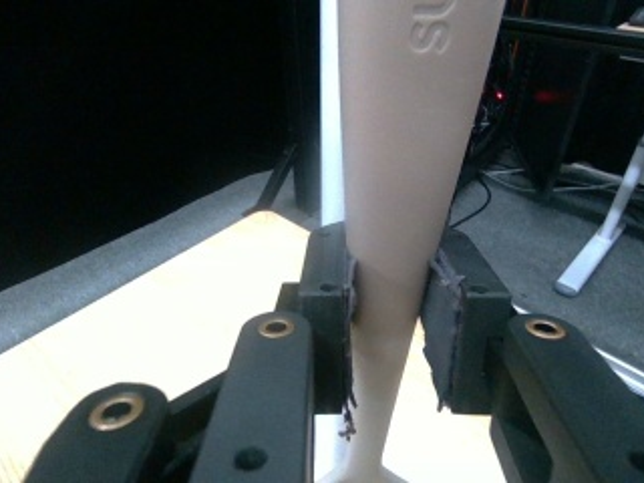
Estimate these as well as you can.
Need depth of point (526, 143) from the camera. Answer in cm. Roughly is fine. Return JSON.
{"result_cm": 186}
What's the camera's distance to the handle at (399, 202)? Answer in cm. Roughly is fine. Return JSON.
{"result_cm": 8}
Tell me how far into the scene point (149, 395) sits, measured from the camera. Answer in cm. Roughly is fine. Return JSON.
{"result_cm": 6}
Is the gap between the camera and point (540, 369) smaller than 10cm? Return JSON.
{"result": true}
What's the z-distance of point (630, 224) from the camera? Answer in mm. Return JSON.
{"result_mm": 1562}
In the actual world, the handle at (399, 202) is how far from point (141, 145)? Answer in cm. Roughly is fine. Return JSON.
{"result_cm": 150}
